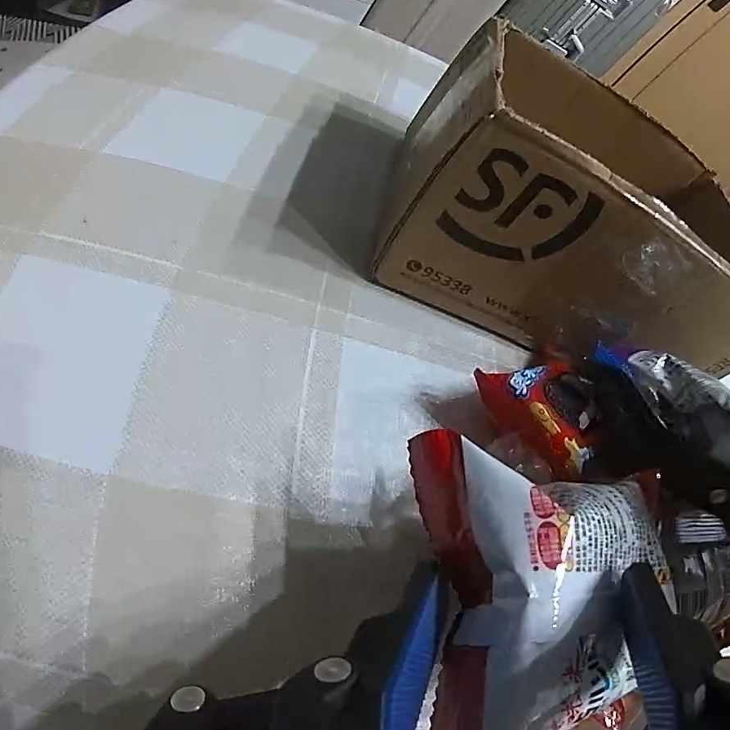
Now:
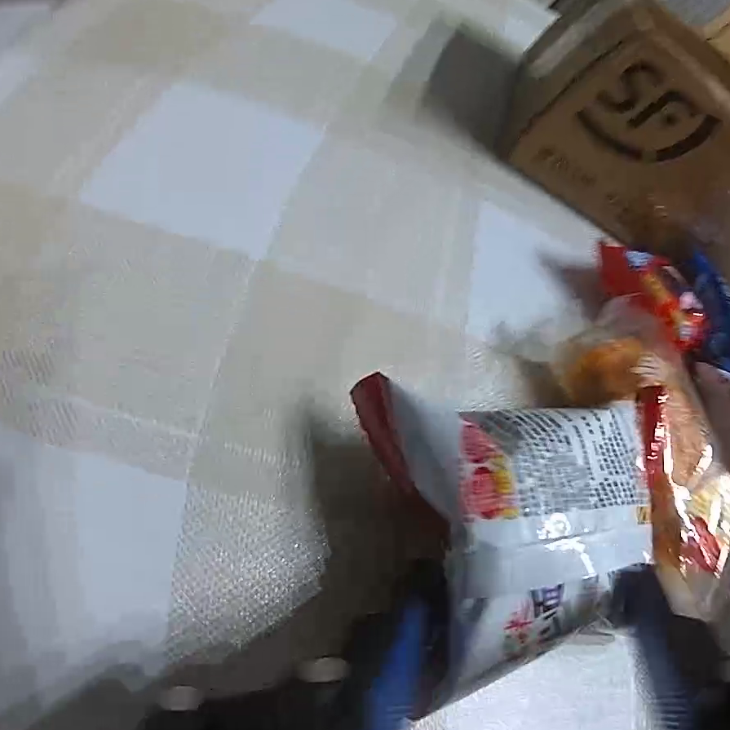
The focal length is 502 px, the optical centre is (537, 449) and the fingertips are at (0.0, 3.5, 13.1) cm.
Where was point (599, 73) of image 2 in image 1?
[454, 170]
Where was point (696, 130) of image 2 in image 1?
[576, 217]
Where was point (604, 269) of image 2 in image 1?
[485, 404]
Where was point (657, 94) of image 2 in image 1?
[525, 183]
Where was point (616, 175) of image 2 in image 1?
[494, 279]
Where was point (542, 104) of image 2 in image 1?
[404, 210]
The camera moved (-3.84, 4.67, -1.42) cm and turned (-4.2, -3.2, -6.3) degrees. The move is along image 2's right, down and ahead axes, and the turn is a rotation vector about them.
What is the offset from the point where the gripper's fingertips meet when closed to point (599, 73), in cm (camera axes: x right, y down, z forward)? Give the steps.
In image 1: (454, 170)
Lens distortion: too large to triangulate
Depth by eye ≈ 17.9 cm
Right of the camera ≈ 2.8 cm
Down from the camera ≈ -17.1 cm
From the fingertips = (right, down, depth) − fingertips = (2.8, -17.1, 17.9) − (0.0, 3.5, 13.1) = (2.8, -20.6, 4.8) cm
Would closing now pinch that exact spot? no
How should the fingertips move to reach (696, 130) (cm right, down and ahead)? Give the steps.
In image 1: (576, 217)
Lens distortion: too large to triangulate
Depth by eye ≈ 19.9 cm
Right of the camera ≈ 7.7 cm
Down from the camera ≈ -15.5 cm
From the fingertips = (right, down, depth) − fingertips = (7.7, -15.5, 19.9) − (0.0, 3.5, 13.1) = (7.7, -19.0, 6.8) cm
Would closing now pinch that exact spot? no
